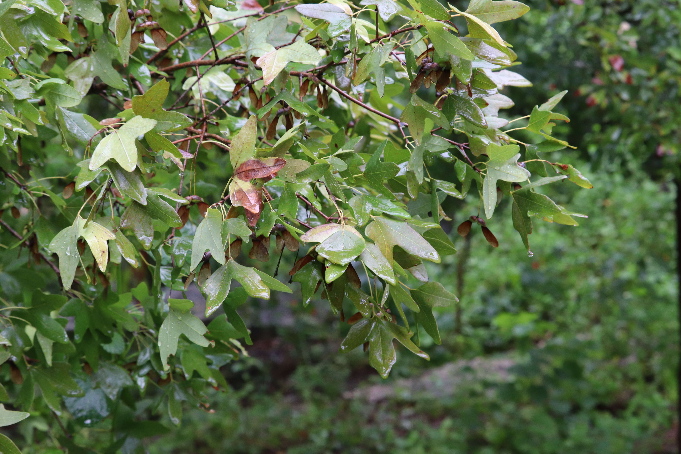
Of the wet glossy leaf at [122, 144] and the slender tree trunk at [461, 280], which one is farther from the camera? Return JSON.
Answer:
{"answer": "slender tree trunk"}
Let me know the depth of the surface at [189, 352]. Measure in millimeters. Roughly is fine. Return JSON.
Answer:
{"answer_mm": 671}
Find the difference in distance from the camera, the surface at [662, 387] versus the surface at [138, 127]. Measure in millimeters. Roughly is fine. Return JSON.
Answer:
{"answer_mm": 1893}
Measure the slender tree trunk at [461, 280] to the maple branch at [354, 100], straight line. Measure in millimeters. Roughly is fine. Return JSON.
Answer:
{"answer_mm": 2162}
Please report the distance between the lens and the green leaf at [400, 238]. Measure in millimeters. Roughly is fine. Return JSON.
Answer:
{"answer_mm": 500}
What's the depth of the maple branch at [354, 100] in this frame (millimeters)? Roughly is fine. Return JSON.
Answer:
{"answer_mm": 552}
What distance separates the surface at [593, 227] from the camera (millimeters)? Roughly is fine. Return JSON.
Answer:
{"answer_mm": 2899}
